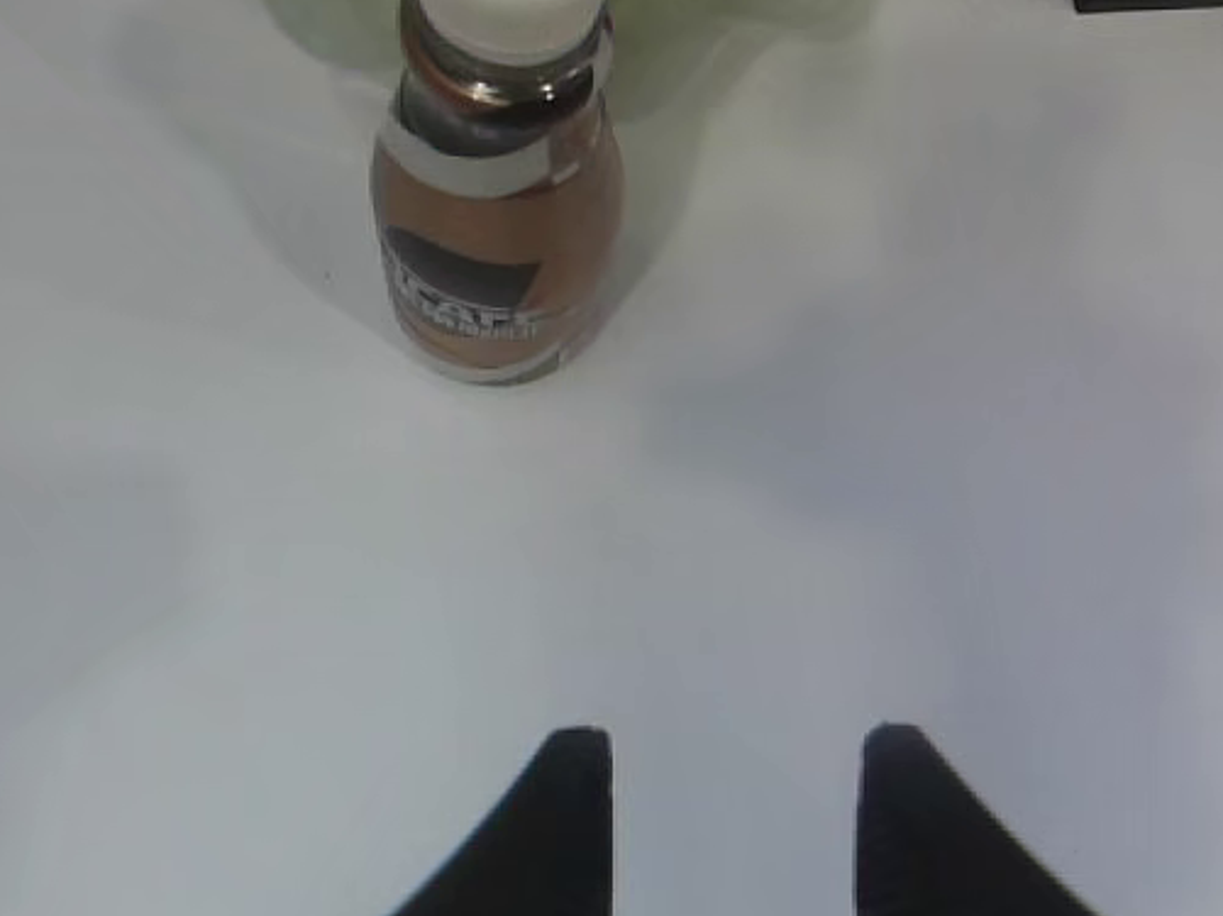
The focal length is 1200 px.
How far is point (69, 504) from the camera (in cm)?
31.7
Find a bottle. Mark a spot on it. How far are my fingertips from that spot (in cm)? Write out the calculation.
Where the fingertips would meet: at (737, 813), depth ≈ 12.0 cm
Bottle: at (499, 157), depth ≈ 23.2 cm
Forward = object depth − fingertip depth = 23.2 − 12.0 = 11.2 cm
Right of the fingertips ≈ -4.4 cm
Down from the fingertips ≈ -9.7 cm
Distance = √(forward² + right² + down²) = √(11.2² + (-4.4)² + (-9.7)²) = 15.5 cm
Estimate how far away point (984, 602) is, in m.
0.358
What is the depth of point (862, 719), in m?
0.344
